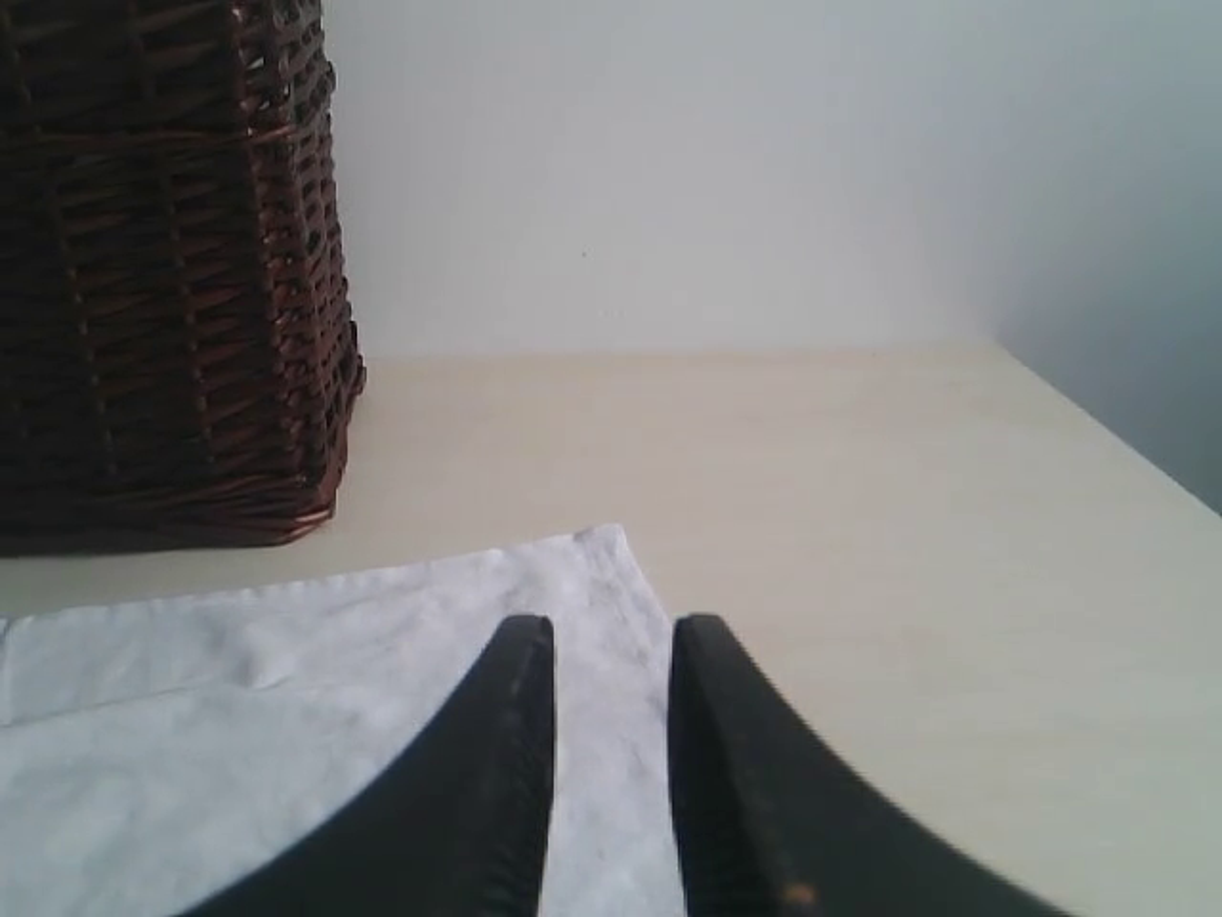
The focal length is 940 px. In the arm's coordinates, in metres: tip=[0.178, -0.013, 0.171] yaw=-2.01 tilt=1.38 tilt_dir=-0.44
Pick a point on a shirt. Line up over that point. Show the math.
Shirt: pixel (289, 707)
Where the gripper would land: below the image
Offset right in the image ≈ -0.122 m
Offset up in the image ≈ 0.177 m
Image right, in the arm's axes = (cos(yaw), sin(yaw)) = (cos(-2.01), sin(-2.01)) = (-0.425, -0.905)
Image up, in the arm's axes = (-sin(yaw), cos(yaw)) = (0.905, -0.425)
Move = offset right · image right + offset up · image up = -0.122 · (-0.425, -0.905) + 0.177 · (0.905, -0.425) = (0.212, 0.035) m
New position = tip + move = (0.178, -0.013) + (0.212, 0.035) = (0.390, 0.022) m
Distance to move = √(0.212² + 0.035²) = 0.215 m
Lined up before the move (within 0.02 m)? 0.215 ≥ 0.02, so no
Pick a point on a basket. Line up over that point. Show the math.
Basket: pixel (155, 285)
Where the gripper would land: below the image
Offset right in the image ≈ -0.194 m
Offset up in the image ≈ 0.297 m
Image right, in the arm's axes = (cos(yaw), sin(yaw)) = (cos(-2.01), sin(-2.01)) = (-0.425, -0.905)
Image up, in the arm's axes = (-sin(yaw), cos(yaw)) = (0.905, -0.425)
Move = offset right · image right + offset up · image up = -0.194 · (-0.425, -0.905) + 0.297 · (0.905, -0.425) = (0.351, 0.049) m
New position = tip + move = (0.178, -0.013) + (0.351, 0.049) = (0.529, 0.036) m
Distance to move = √(0.351² + 0.049²) = 0.354 m
Lined up before the move (within 0.02 m)? 0.354 ≥ 0.02, so no
